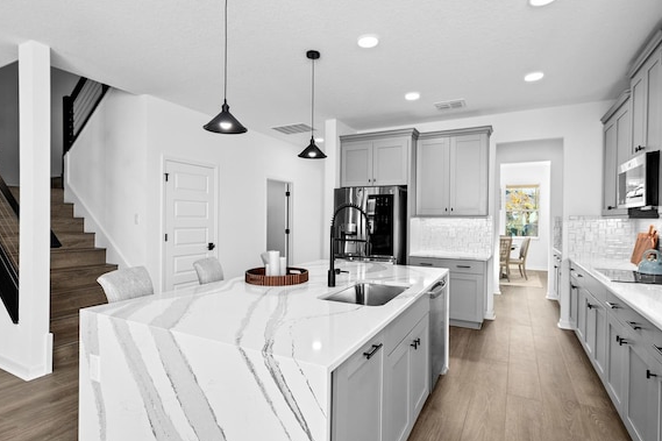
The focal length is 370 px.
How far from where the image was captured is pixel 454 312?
446 centimetres

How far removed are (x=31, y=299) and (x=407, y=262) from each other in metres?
3.85

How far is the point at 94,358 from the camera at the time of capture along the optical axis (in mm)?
1606

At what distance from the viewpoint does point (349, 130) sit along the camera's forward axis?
564cm

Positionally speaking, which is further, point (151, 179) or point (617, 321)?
point (151, 179)

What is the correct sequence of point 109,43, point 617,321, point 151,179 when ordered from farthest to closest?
point 151,179 > point 109,43 > point 617,321

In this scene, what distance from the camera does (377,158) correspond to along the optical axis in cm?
502

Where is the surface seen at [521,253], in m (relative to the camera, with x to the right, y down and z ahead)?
(4.10, 0.70, 7.96)

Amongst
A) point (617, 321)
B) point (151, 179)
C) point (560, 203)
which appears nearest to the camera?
point (617, 321)

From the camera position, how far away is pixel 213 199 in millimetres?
5084

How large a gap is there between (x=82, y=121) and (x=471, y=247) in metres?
5.44

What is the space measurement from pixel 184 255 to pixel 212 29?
9.16 ft

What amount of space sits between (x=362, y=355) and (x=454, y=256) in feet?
11.4

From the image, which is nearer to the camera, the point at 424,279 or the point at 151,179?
the point at 424,279

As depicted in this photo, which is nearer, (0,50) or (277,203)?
(0,50)

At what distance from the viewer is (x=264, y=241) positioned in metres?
5.96

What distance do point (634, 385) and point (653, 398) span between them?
0.32 meters

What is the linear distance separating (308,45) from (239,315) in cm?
233

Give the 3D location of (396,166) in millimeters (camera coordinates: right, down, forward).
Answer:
(860, -705, 4916)

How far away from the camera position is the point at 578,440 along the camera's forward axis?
2.15 m

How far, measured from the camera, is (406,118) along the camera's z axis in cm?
507

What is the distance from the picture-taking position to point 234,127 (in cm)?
238

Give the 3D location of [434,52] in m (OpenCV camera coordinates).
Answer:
(0.87, -1.40, 3.14)
